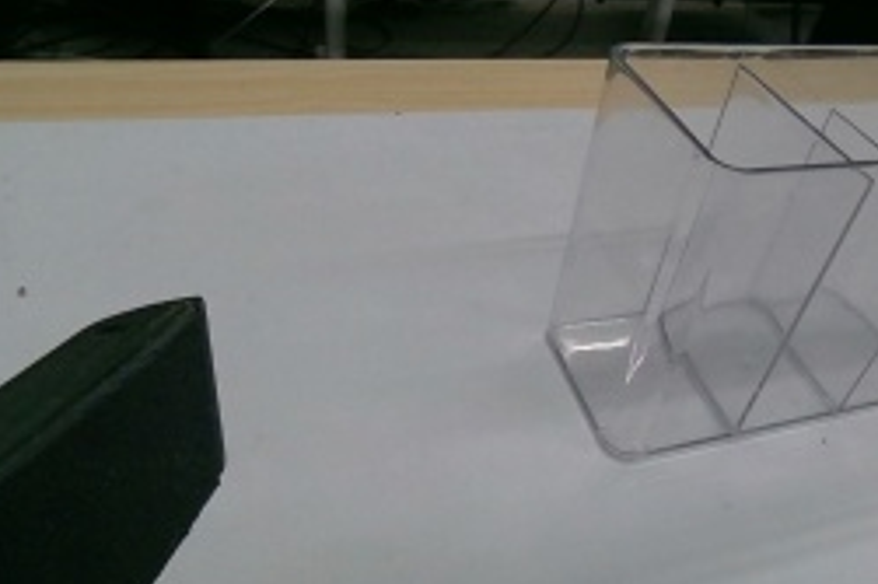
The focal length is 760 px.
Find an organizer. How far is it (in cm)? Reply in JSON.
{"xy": [806, 225], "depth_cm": 18.7}
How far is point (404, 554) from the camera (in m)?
0.195
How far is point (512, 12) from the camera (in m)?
2.045
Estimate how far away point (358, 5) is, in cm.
192.8
